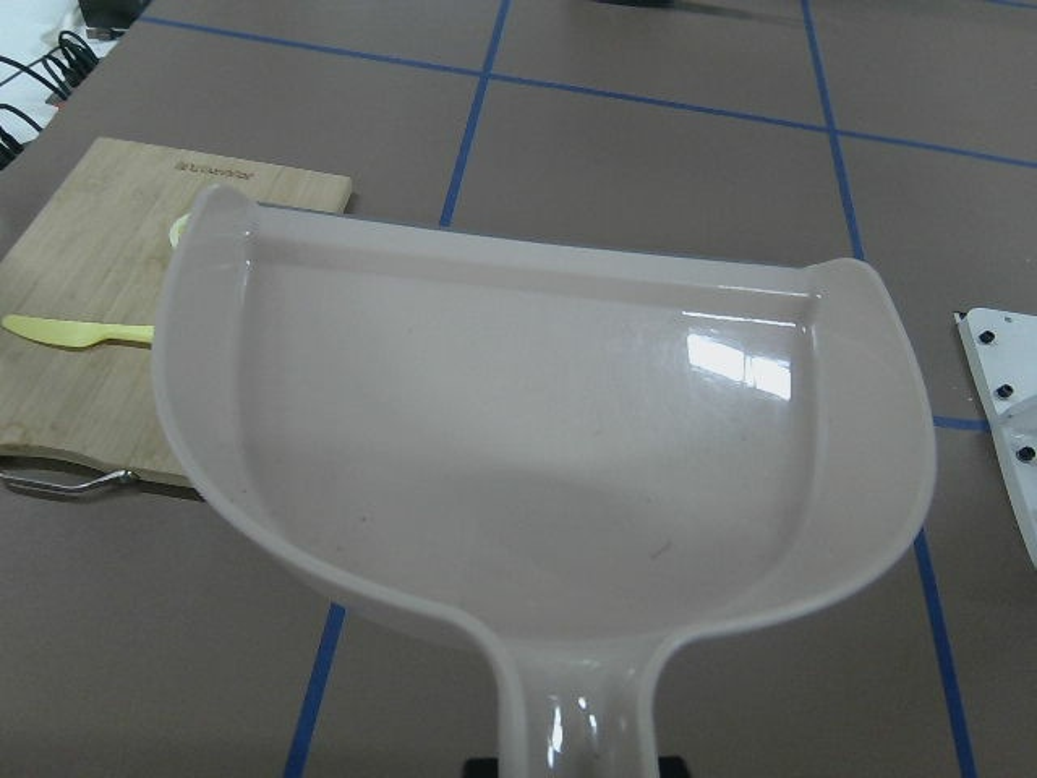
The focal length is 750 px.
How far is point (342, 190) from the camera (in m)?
0.690
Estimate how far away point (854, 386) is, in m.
0.240
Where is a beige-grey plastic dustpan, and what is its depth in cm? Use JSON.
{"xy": [577, 461], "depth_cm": 23.4}
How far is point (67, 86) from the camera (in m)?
0.847
